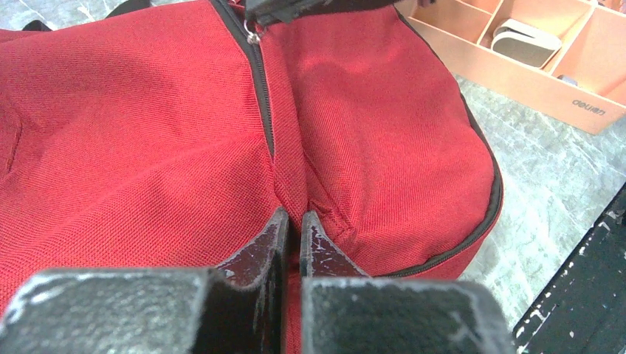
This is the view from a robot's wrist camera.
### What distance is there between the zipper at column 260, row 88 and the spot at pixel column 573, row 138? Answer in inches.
14.0

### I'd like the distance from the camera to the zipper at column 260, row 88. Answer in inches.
7.1

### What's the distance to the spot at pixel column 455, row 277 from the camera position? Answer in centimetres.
18.6

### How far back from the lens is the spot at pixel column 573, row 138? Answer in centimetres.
34.4

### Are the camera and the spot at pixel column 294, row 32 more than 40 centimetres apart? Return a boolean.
False

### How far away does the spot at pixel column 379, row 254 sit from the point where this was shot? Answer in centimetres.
17.2

